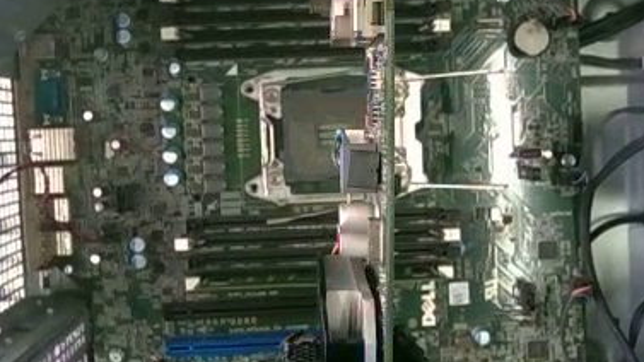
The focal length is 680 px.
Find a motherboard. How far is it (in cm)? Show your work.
Position in the image: (192, 96)
Edges: (43, 202), (571, 200)
Size in pixels = √((571 - 43)² + (202 - 200)²) = 528 px
Physical size ≈ 29.6 cm
Distance = focal length × physical size / size in pixels = 680 × 29.6 / 528 = 38.1 cm
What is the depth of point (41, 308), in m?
0.35
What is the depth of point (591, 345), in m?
0.40
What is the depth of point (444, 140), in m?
0.38
